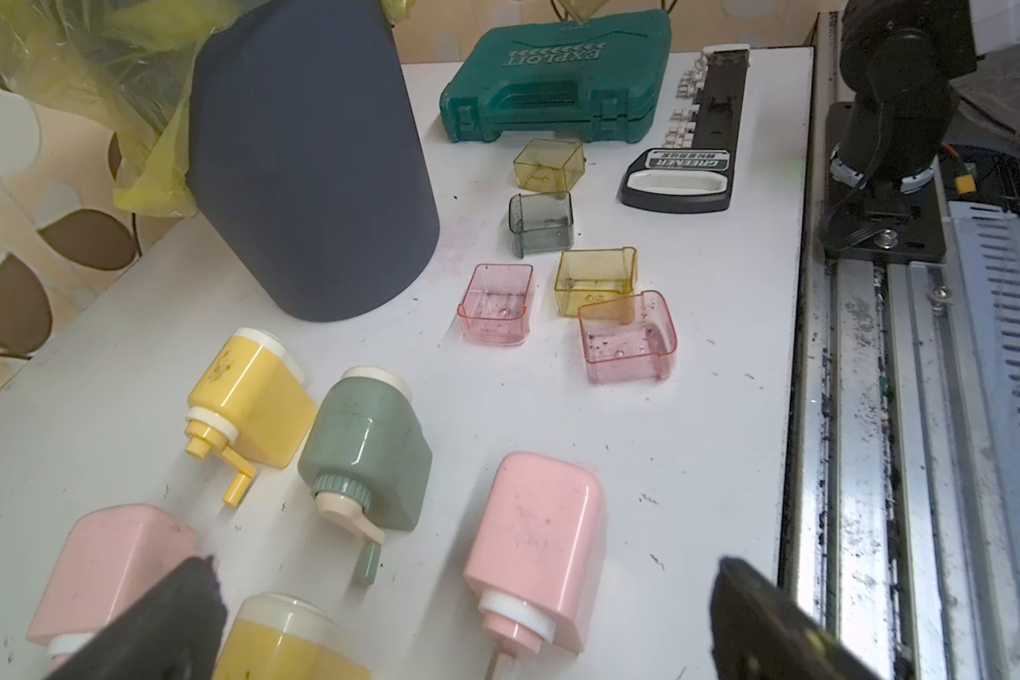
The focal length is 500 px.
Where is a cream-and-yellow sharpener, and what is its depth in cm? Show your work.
Location: (251, 417)
Edges: (209, 367), (287, 465)
Size in the image = sqrt((287 - 209)^2 + (465 - 367)^2) = 125 px
Actual size: about 8.9 cm
Depth = focal length * actual size / size in the image = 500 * 8.9 / 125 = 35.6 cm
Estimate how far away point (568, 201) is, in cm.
45.3
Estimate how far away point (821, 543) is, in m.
0.264
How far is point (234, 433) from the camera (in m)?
0.326
